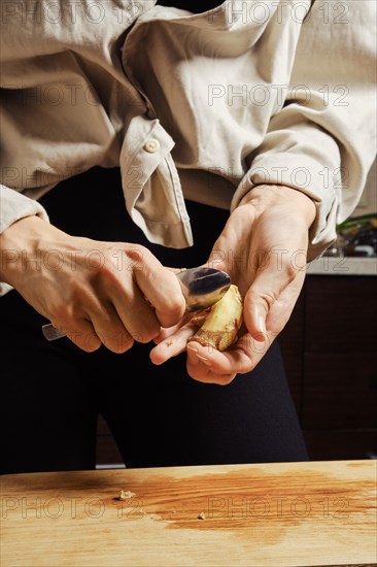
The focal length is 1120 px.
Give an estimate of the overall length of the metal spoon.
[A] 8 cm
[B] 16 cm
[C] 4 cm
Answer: B
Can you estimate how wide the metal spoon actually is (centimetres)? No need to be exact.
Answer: 3 cm
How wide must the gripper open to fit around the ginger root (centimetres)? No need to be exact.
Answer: 3 cm
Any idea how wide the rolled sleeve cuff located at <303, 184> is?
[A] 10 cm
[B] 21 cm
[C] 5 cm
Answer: A
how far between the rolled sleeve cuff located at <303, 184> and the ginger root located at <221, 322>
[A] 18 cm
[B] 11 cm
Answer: A
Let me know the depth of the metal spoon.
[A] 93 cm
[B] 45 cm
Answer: A
